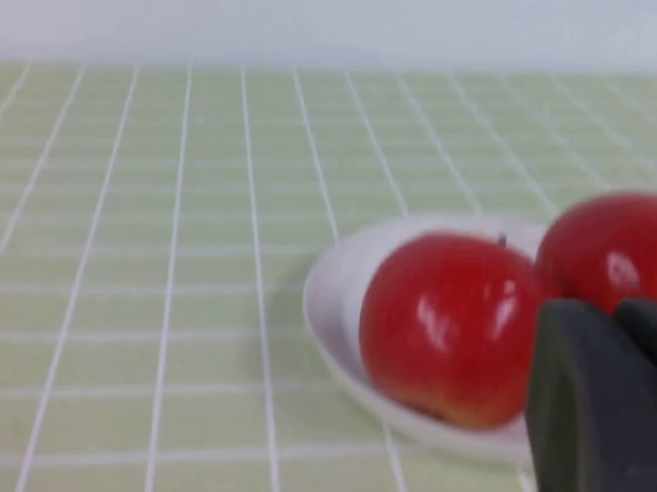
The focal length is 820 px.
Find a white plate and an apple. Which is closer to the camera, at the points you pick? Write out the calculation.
White plate: pixel (340, 277), depth ≈ 42.9 cm
Apple: pixel (451, 304), depth ≈ 30.8 cm
Compare the depths: 30.8 < 42.9
Answer: apple
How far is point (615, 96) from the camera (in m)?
0.706
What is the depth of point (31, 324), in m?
0.405
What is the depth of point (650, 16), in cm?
72.9
